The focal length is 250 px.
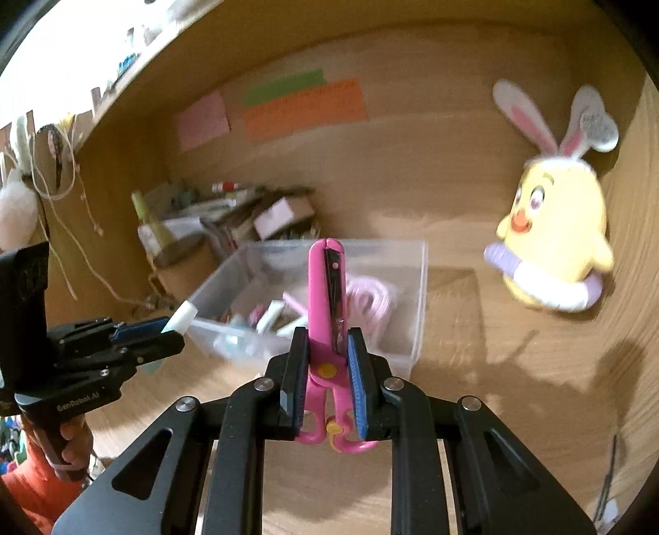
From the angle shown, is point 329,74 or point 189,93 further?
point 189,93

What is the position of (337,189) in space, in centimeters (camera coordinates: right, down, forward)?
(2.1, -13.4, 38.8)

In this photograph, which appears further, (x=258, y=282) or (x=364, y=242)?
(x=258, y=282)

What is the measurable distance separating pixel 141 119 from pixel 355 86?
0.482m

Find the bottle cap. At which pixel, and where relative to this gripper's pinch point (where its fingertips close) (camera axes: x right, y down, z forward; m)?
(180, 317), offset (-0.114, -0.002, 0.046)

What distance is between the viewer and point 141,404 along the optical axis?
0.796 ft

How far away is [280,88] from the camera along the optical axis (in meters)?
0.310

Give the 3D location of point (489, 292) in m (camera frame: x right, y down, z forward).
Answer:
(0.214, 0.024, 0.280)

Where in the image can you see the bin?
(418, 288)

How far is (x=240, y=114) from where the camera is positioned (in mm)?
357

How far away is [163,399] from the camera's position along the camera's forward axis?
0.248 meters

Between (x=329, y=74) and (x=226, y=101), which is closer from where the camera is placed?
(x=329, y=74)

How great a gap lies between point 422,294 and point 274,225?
0.826ft

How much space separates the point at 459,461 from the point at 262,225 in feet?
1.262

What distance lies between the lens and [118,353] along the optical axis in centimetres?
11.9

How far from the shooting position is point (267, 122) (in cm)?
35.3

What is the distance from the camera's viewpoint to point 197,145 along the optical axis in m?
0.421

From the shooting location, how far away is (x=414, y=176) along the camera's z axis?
1.088ft

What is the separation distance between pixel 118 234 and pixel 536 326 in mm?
711
